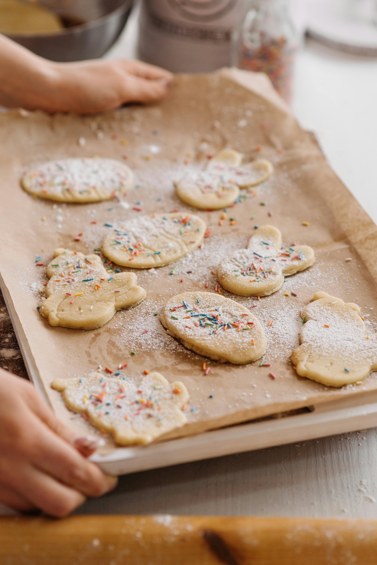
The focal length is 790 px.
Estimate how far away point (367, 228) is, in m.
0.571
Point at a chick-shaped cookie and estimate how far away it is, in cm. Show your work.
Position in the image: (126, 404)
Endpoints: (52, 387), (184, 414)
Apparent size = √((184 - 52)² + (414 - 387)²) = 135 px
Physical size ≈ 8.0 cm
Distance = focal length · physical size / apparent size = 790 · 8.0 / 135 = 46.8 cm
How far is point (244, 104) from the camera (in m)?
0.697
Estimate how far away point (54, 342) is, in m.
0.505
